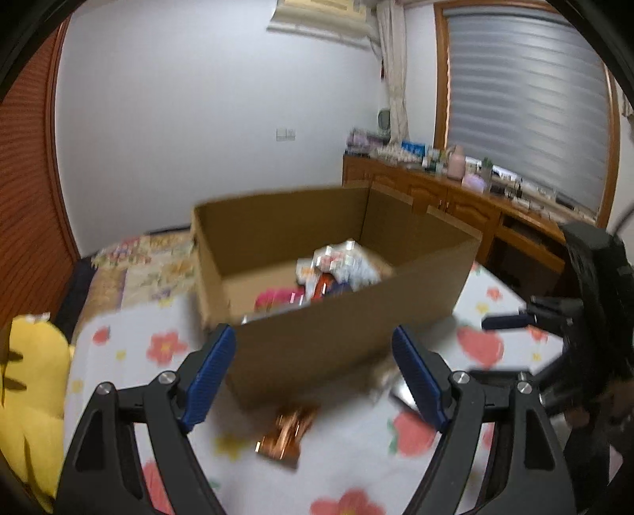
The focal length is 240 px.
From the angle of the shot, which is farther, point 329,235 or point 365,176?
point 365,176

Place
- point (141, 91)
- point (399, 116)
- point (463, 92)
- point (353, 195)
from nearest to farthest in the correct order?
point (353, 195)
point (141, 91)
point (463, 92)
point (399, 116)

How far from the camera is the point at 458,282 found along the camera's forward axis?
10.20 inches

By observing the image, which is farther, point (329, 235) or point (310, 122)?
point (310, 122)

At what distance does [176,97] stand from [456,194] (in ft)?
6.63

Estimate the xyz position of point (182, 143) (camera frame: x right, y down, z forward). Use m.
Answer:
(-0.985, -0.886, 1.466)

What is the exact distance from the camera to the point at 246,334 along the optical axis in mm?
133

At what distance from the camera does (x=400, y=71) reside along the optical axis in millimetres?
1517

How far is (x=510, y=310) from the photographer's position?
30.7 cm

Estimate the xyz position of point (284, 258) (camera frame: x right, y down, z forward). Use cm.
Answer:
(-5.0, -0.6, 39.9)

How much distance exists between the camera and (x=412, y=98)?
5.412 feet

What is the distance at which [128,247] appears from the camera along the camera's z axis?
0.90 m

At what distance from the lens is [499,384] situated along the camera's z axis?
118 millimetres

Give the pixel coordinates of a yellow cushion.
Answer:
(28, 396)

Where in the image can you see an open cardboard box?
(349, 340)

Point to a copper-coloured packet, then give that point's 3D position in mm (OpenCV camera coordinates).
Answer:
(287,432), at (-23, 140, 164)

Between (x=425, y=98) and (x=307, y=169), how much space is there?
1251mm

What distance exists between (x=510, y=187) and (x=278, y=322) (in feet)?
5.84

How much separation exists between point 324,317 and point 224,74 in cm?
198.0

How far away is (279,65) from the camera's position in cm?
146.7

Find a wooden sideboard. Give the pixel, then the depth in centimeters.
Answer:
(475,202), 114.7 centimeters
